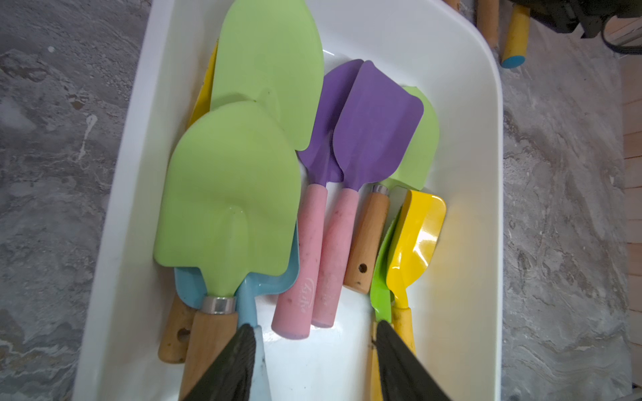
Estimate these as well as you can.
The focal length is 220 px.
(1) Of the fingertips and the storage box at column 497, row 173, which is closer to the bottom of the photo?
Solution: the fingertips
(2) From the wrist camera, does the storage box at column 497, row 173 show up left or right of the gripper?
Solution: right
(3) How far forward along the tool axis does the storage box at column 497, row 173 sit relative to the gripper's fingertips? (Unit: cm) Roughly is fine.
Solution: roughly 11 cm
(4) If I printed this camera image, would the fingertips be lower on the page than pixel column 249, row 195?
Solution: yes
